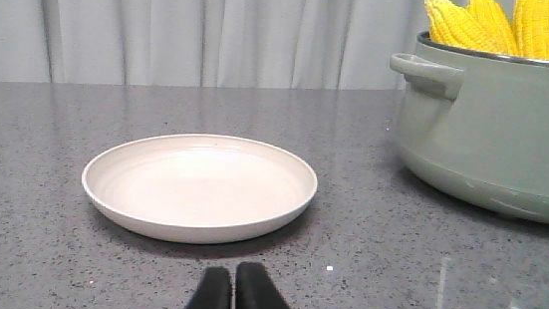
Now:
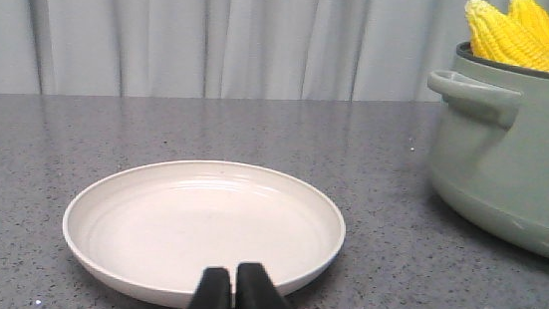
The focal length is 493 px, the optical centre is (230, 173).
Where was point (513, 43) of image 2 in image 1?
[462, 29]
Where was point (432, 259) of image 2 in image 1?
[392, 212]
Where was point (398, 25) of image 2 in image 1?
[379, 19]
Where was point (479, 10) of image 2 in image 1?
[436, 2]
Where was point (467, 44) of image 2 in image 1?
[427, 32]
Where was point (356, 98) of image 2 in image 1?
[341, 87]
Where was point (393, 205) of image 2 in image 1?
[364, 173]
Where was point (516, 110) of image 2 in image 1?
[460, 84]
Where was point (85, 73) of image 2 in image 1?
[92, 63]
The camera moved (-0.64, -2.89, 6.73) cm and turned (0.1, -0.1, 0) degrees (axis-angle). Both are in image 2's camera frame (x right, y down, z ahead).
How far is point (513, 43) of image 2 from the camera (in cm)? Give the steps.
Same point in image 1: (462, 29)
Lens distortion: small
With the camera's turn undone = (462, 29) rotated by (-0.1, 0.1, 0) degrees = (463, 30)
Parallax in x = 463 − 513 = -50 px
Pixels from centre = 463 − 230 = 233 px
Depth = (focal length × move right − pixels from centre × move ahead) / parallax = (493 × (-0.64) − 233 × 6.73) / (-50) = (-315.52 − 1568.09) / (-50) = -1883.61 / (-50) = 37.7 cm
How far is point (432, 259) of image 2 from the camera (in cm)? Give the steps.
Same point in image 1: (392, 212)
Lens distortion: small
With the camera's turn undone = (392, 212) rotated by (-0.1, 0.1, 0) degrees = (393, 213)
Parallax in y = 213 − 259 = -46 px
Pixels from centre = 213 − 173 = 40 px
Depth = (focal length × move down − pixels from centre × move ahead) / parallax = (493 × (-2.89) − 40 × 6.73) / (-46) = (-1424.77 − 269.2) / (-46) = -1693.97 / (-46) = 36.8 cm
